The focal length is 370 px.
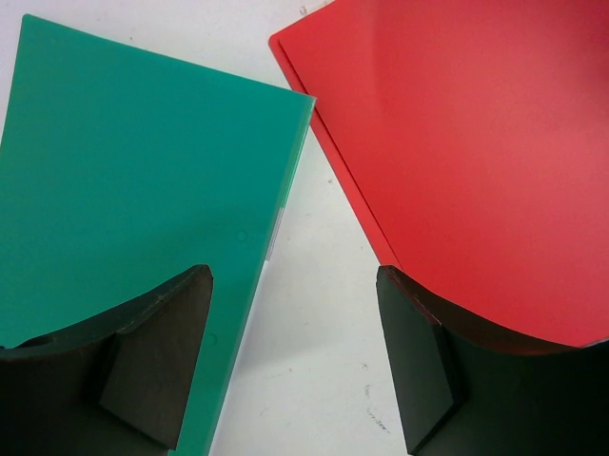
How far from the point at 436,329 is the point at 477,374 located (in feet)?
0.066

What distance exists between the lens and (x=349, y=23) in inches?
10.86

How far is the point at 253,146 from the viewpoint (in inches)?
10.87

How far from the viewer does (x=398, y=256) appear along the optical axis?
289 mm

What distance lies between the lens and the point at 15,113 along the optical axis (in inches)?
11.54

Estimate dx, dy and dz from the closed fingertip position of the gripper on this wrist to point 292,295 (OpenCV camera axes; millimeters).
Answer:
(-6, 35, 154)

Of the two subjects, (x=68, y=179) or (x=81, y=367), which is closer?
(x=81, y=367)

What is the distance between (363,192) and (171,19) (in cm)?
20.1

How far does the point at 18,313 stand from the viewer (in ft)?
1.010

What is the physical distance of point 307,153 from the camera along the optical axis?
29.1 centimetres

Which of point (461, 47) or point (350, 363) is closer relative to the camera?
point (461, 47)

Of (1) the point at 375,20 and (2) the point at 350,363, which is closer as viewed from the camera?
(1) the point at 375,20

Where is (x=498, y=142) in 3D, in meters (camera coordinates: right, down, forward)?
(0.141, -0.067, 0.272)

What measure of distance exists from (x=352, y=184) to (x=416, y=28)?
12.3 centimetres

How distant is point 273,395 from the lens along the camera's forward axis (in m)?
0.313

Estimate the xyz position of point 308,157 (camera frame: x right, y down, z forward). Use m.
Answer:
(0.001, -0.059, 0.291)

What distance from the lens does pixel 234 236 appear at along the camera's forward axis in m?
0.283

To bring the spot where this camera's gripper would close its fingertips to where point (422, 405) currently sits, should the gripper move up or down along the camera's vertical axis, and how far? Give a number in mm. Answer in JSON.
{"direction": "down", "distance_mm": 27}

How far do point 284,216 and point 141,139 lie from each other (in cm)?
12.6

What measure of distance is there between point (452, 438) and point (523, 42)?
28.8cm

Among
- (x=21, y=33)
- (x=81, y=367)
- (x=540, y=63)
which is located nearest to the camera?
(x=81, y=367)

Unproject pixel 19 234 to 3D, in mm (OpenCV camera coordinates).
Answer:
(-236, 1, 302)

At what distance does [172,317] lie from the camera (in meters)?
0.109

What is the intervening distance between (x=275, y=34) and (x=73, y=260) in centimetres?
24.1

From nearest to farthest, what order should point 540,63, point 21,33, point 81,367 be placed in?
1. point 81,367
2. point 540,63
3. point 21,33

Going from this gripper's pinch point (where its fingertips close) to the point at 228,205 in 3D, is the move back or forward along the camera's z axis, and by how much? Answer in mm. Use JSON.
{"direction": "forward", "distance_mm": 132}

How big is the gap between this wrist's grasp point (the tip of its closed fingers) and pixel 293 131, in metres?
0.152
